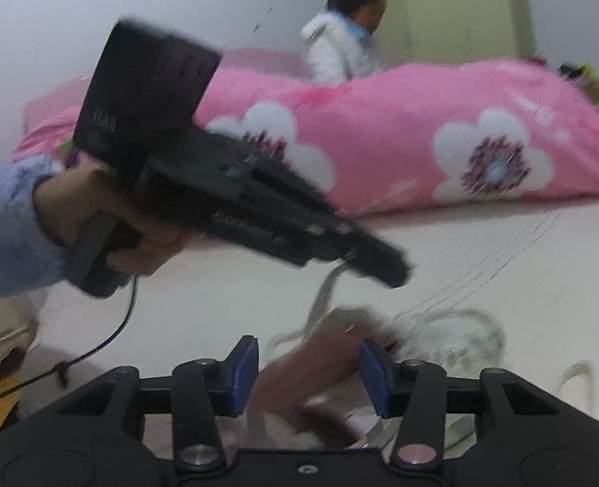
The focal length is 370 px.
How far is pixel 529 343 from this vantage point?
287 mm

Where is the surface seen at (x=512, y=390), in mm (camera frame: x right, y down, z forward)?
(53, 36, 75)

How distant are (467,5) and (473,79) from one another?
1656 millimetres

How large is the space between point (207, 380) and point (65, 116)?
0.872 m

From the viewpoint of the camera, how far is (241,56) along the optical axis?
1.768 meters

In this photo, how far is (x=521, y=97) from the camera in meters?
0.563

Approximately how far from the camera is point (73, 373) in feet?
1.162

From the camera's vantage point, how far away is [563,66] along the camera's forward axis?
1.559 m

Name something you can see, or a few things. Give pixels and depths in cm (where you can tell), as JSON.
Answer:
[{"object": "shoe", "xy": [317, 362]}, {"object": "pink floral quilt", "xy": [424, 138], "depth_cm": 55.2}]

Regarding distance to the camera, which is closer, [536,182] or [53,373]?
[53,373]

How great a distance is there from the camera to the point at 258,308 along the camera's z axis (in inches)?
16.96

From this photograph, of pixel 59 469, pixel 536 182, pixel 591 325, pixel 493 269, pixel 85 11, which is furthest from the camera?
pixel 85 11

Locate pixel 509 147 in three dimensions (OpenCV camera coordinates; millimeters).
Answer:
(352, -167, 534)

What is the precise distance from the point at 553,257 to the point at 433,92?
347mm

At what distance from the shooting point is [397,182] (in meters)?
0.581

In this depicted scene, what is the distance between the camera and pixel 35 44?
1.261 meters

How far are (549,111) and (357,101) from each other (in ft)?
1.261

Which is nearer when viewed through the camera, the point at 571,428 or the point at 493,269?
the point at 571,428
